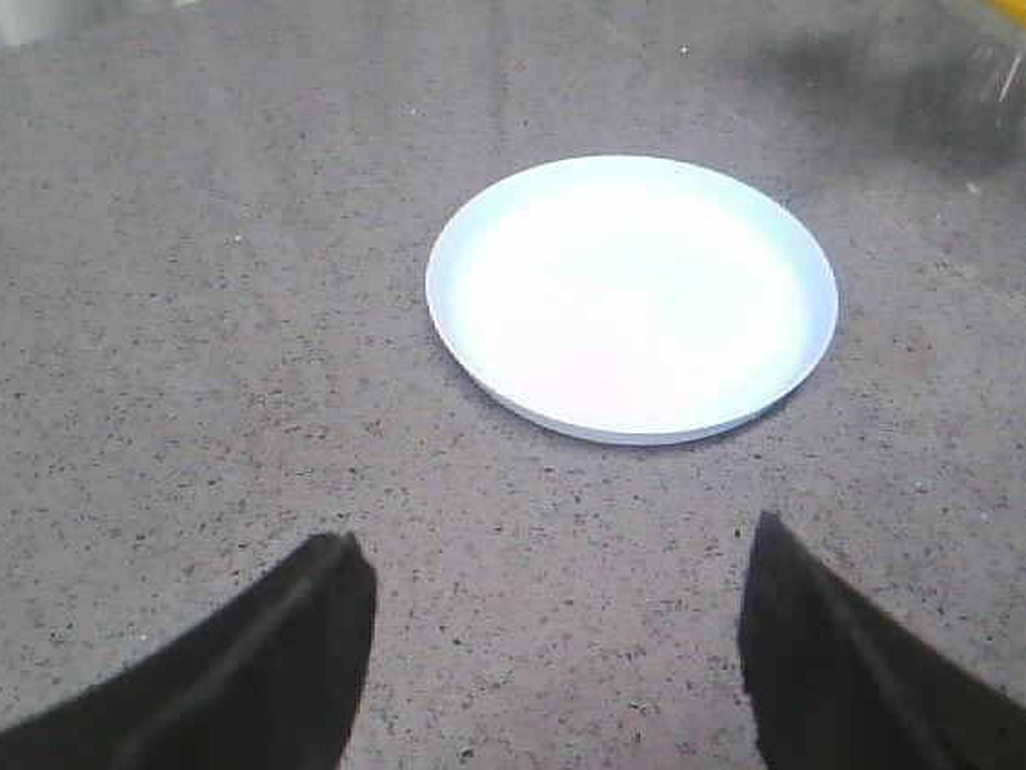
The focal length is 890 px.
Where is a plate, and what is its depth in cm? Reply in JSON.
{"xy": [628, 299], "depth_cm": 41.2}
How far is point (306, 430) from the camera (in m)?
0.36
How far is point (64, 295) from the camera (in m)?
0.41
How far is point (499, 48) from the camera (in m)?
0.57
